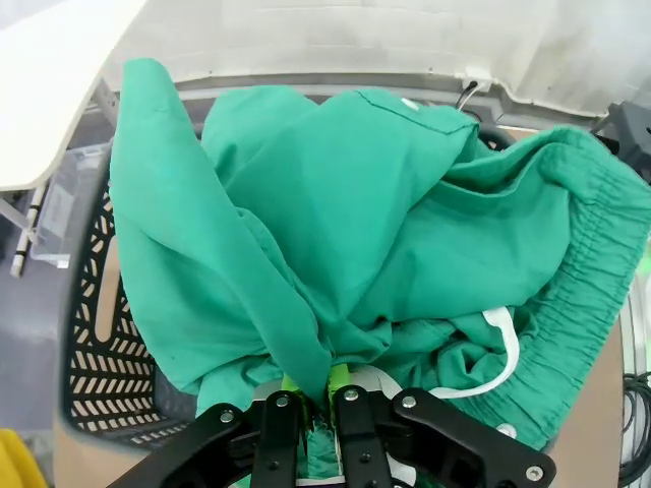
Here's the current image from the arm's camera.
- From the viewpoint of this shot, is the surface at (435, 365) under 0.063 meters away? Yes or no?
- no
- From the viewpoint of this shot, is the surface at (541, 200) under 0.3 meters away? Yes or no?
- yes
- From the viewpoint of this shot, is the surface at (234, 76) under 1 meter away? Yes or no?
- no
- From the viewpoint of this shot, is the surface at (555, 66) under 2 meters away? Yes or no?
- yes
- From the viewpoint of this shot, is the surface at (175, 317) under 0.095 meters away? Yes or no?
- no
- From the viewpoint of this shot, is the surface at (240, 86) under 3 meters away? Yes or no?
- yes
